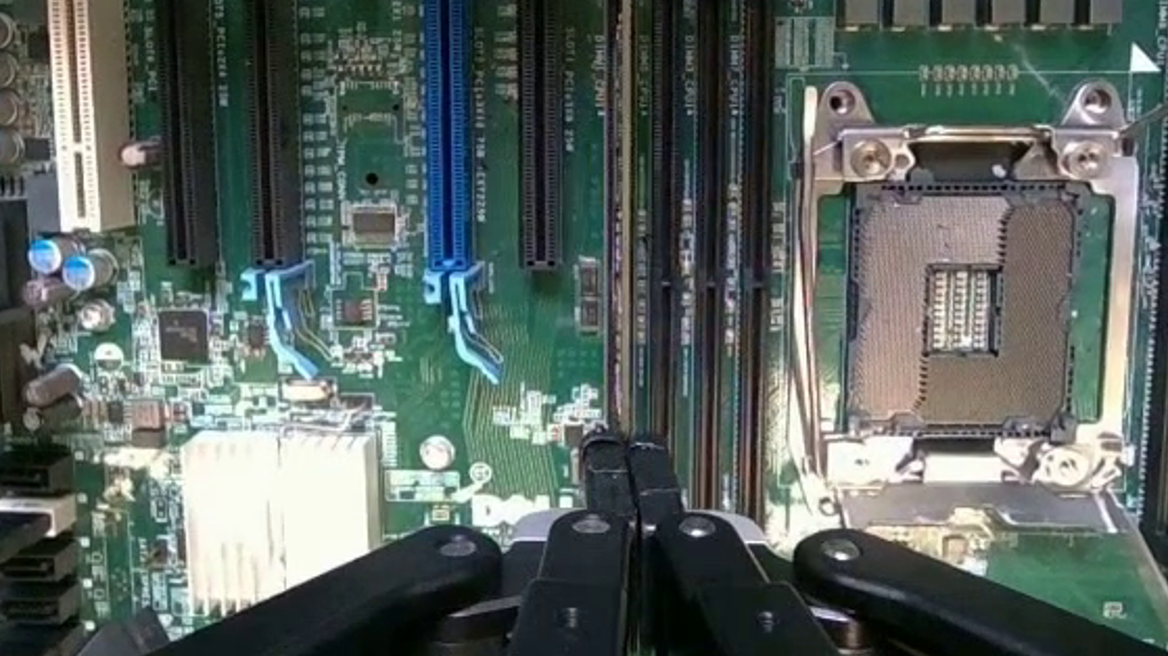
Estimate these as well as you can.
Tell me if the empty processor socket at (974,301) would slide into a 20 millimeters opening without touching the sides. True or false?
False.

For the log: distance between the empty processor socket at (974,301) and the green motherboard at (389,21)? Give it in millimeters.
The actual distance between the empty processor socket at (974,301) and the green motherboard at (389,21) is close to 148 millimeters.

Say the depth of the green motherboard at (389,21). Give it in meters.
In camera coordinates, the green motherboard at (389,21) has a depth of 0.188 meters.

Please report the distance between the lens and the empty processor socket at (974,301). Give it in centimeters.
Looking through the camera, the empty processor socket at (974,301) is about 18.6 centimeters away.

